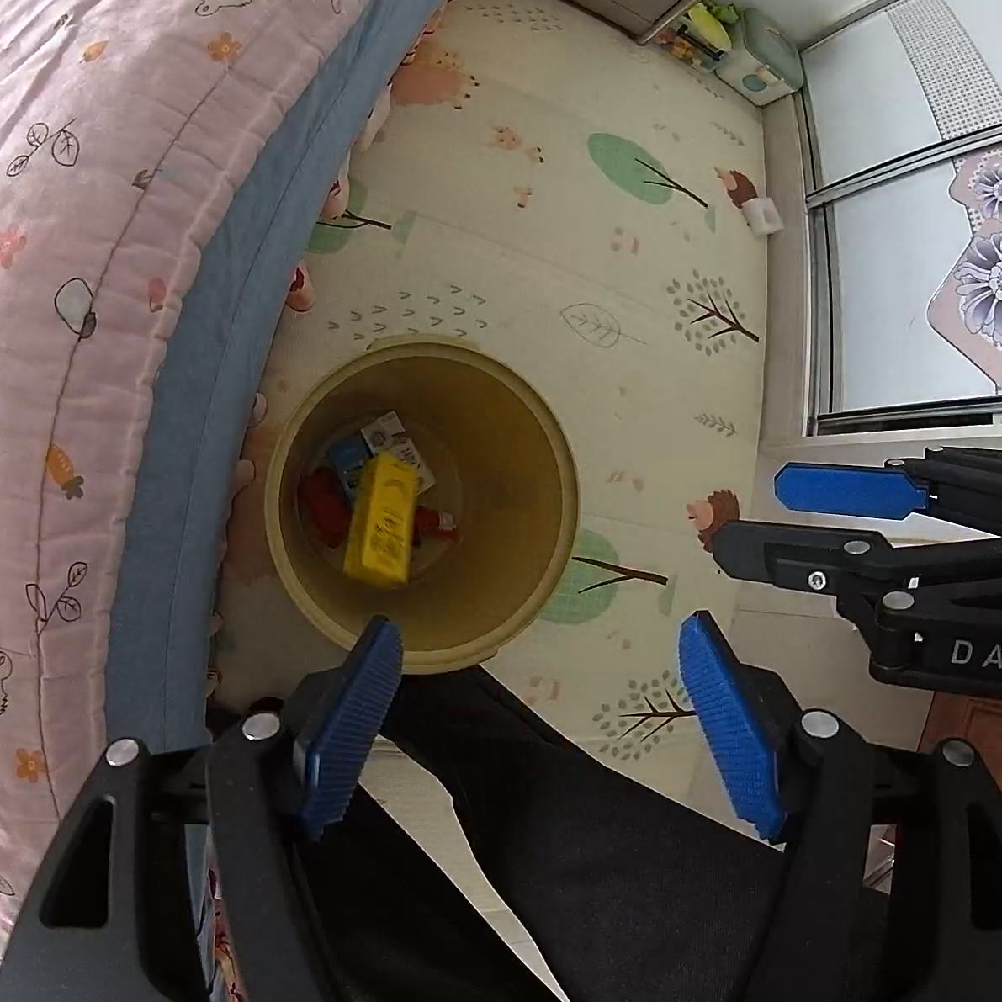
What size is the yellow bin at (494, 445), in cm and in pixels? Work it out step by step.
Actual span ≈ 28.3 cm
Opposite edges: (344, 646), (499, 361)
Apparent span = √((499 - 344)² + (646 - 361)²) = 324 px
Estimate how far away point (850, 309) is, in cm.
87.4
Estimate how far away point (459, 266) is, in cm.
70.9
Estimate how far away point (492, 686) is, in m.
0.606
